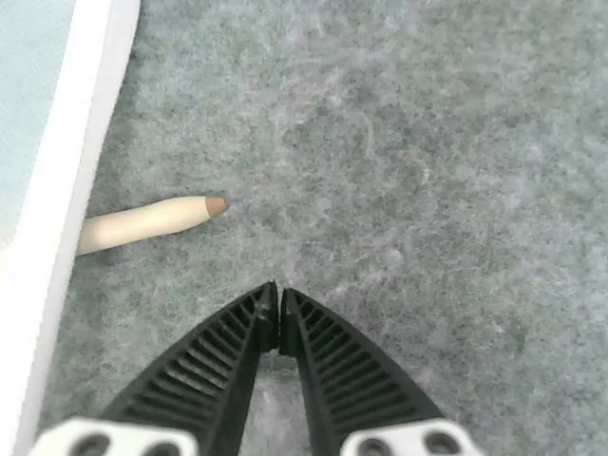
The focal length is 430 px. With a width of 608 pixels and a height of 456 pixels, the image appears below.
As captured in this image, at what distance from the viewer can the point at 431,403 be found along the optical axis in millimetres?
85

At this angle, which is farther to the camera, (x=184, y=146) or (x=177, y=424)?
(x=184, y=146)

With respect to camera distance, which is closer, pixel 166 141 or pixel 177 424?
pixel 177 424

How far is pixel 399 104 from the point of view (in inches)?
5.80

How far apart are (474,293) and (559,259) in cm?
2.9

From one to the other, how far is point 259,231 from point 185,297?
33 millimetres

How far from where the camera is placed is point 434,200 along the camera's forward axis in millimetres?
142

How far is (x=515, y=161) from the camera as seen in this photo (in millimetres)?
143

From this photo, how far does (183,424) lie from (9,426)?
0.210 feet

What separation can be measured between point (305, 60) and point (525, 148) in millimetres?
81

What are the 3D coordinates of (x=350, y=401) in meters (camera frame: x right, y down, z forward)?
(0.007, 0.035, 0.086)

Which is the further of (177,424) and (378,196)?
(378,196)

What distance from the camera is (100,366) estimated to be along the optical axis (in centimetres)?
14.3

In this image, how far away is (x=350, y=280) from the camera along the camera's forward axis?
140mm

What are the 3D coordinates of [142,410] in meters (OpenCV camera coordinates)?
(-0.032, 0.035, 0.081)

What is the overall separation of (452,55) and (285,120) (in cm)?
6.2

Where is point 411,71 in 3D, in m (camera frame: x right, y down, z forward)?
(0.034, -0.054, 0.149)

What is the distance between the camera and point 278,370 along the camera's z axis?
0.14 m

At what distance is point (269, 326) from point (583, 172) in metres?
0.11

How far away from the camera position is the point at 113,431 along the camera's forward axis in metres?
0.07

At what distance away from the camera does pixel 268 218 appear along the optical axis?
0.14m
